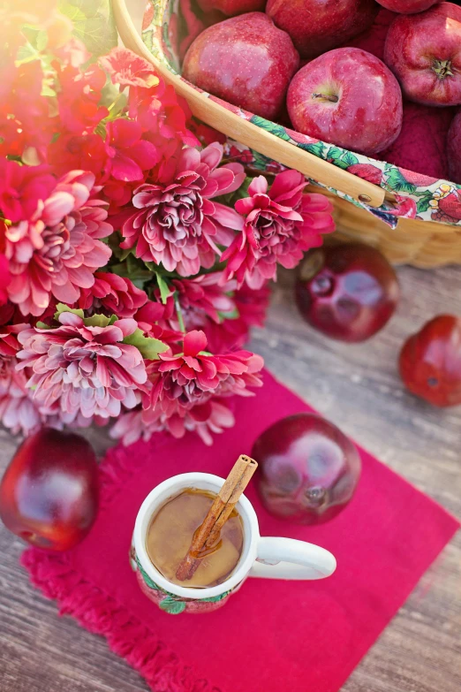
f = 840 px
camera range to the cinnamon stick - 512 millimetres
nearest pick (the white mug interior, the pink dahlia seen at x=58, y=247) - The pink dahlia
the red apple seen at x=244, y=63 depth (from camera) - 569 millimetres
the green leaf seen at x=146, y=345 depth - 501 millimetres
